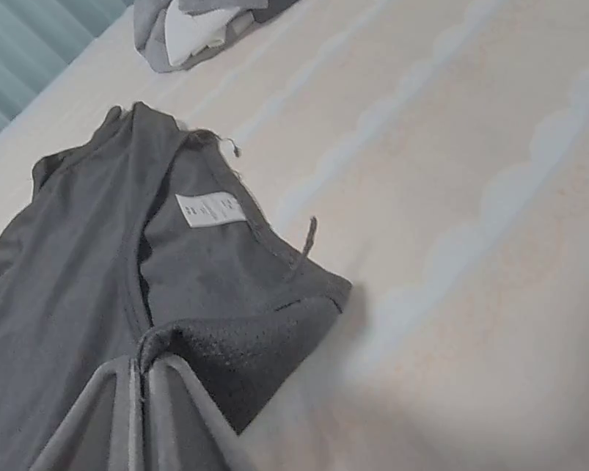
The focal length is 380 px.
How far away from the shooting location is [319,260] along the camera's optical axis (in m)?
0.162

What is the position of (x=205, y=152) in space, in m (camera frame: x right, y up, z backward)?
(-0.056, 0.053, -0.240)

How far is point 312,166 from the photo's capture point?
0.193 meters

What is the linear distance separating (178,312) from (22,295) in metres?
0.163

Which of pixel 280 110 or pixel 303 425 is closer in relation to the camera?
pixel 303 425

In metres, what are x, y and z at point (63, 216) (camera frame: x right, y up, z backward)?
(-0.197, 0.012, -0.289)

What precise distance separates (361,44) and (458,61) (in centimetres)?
7.0

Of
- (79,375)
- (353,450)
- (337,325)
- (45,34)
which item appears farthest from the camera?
(45,34)

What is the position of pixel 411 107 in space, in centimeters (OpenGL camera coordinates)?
(5.7, 5.7, -18.1)

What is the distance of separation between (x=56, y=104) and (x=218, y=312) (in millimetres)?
754

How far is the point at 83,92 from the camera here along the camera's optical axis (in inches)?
22.52

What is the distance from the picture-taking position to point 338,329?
0.140 metres

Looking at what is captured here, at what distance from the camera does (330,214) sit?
0.562ft

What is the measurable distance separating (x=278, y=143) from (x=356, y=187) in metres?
0.064

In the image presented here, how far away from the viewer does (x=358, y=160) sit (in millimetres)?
180

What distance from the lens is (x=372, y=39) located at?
225 mm

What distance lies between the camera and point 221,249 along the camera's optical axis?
17.7cm

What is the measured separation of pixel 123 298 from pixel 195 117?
16.2cm

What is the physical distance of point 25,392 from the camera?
0.574 ft

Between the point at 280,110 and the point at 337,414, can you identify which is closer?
the point at 337,414

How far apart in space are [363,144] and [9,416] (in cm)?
23.9

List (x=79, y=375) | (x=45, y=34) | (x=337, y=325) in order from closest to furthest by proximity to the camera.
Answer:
(x=337, y=325)
(x=79, y=375)
(x=45, y=34)

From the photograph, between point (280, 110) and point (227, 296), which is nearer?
point (227, 296)
